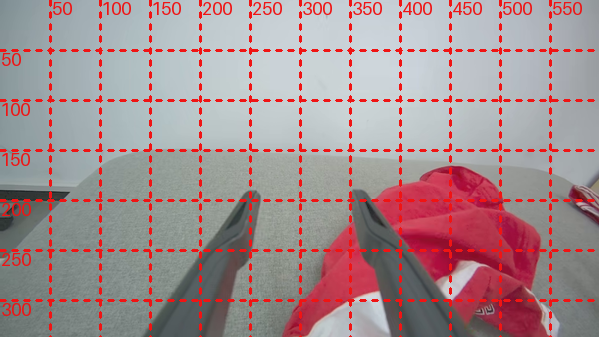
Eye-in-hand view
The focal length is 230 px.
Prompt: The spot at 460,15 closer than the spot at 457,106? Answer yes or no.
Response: yes

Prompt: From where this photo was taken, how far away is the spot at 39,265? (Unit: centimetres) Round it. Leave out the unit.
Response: 21

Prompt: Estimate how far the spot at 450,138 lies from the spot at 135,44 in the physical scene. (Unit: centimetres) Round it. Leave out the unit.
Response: 96

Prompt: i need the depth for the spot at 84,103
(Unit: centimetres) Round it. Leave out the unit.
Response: 57

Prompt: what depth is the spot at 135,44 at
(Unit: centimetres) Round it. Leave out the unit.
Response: 52

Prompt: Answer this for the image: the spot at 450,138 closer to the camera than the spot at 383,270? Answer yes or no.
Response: no

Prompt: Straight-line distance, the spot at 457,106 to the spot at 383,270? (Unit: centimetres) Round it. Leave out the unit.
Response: 85

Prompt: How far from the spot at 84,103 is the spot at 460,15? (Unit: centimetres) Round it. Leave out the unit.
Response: 99

